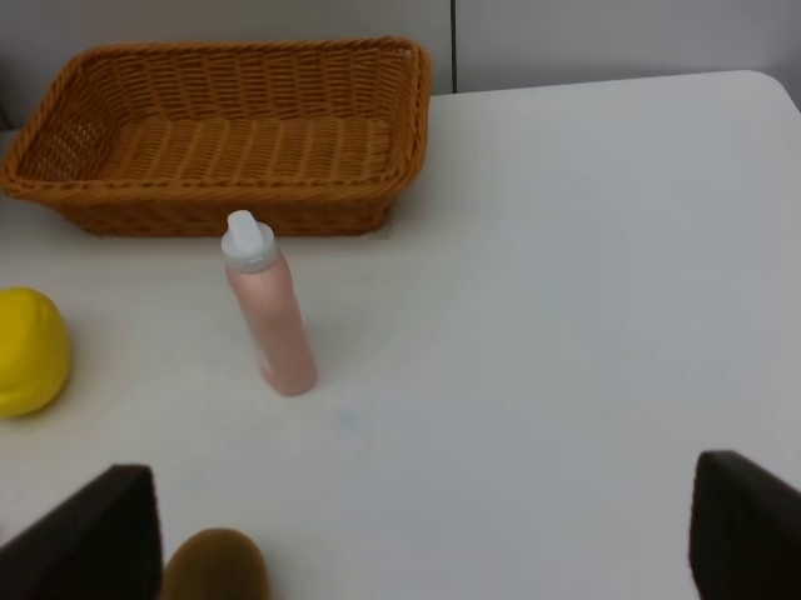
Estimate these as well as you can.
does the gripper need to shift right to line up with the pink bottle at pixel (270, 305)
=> No
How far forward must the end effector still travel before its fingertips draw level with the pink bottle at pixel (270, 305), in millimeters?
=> 273 mm
